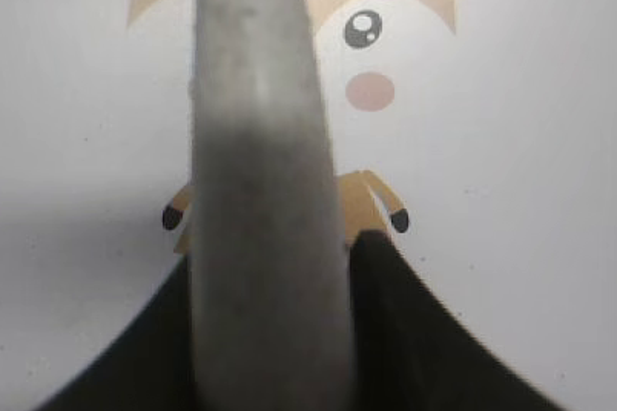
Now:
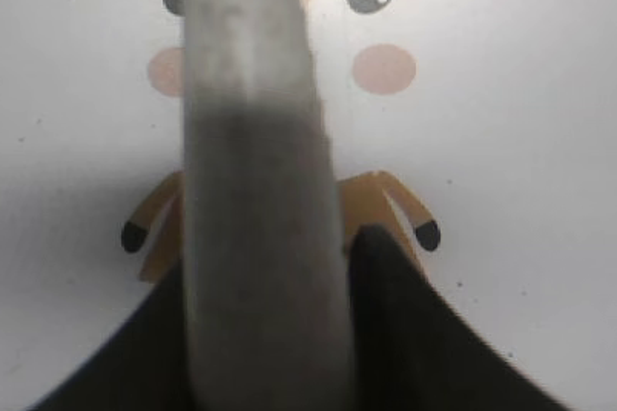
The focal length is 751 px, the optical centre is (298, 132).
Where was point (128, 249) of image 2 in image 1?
[167, 227]
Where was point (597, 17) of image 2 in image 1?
[532, 57]
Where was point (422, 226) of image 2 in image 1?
[396, 213]
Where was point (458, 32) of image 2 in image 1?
[428, 65]
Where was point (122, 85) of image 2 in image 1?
[166, 98]
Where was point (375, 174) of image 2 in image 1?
[361, 172]
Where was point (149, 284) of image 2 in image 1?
[178, 259]
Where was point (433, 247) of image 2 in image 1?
[404, 230]
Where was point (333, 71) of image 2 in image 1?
[332, 92]
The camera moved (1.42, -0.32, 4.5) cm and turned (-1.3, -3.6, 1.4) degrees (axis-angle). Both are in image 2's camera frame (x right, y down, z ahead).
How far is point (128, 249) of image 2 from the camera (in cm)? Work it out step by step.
Match in image 1: (167, 227)
Lens distortion: small
Corrected for the turn = (167, 227) rotated by (1.3, 3.6, -1.4) degrees = (218, 212)
Parallax in x = 218 − 128 = 90 px
Pixels from centre = 218 − 298 = -80 px
Depth = (focal length × move right − pixels from centre × move ahead) ÷ parallax = (751 × 1.42 − (-80) × 4.5) ÷ 90 = (1066.42 − (-360)) ÷ 90 = 1426.42 ÷ 90 = 15.8 cm
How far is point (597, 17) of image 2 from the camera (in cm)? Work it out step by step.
Match in image 1: (532, 57)
Lens distortion: small
Corrected for the turn = (532, 57) rotated by (1.3, 3.6, -1.4) degrees = (583, 31)
Parallax in x = 583 − 597 = -14 px
Pixels from centre = 583 − 298 = 285 px
Depth = (focal length × move right − pixels from centre × move ahead) ÷ parallax = (751 × 1.42 − 285 × 4.5) ÷ (-14) = (1066.42 − 1282.5) ÷ (-14) = -216.08 ÷ (-14) = 15.4 cm
